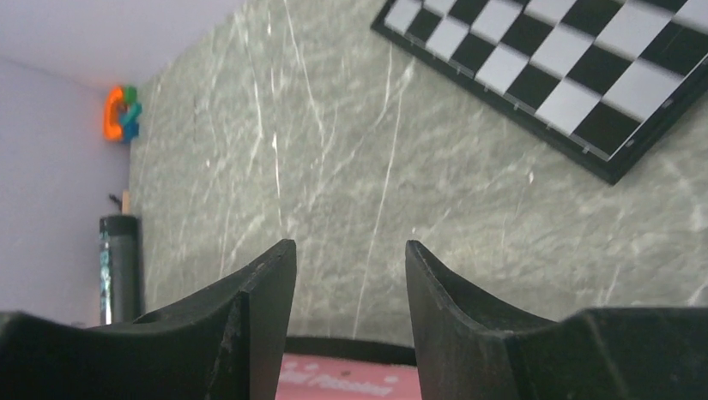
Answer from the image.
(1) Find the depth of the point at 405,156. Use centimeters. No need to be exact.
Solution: ~42cm
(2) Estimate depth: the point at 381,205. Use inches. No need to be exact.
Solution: ~17in
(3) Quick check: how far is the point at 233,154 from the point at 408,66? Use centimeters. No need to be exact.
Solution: ~33cm
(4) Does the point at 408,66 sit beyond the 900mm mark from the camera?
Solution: no
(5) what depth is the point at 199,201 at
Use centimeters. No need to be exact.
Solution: ~67cm
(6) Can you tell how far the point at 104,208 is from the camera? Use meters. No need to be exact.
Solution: ~0.86m
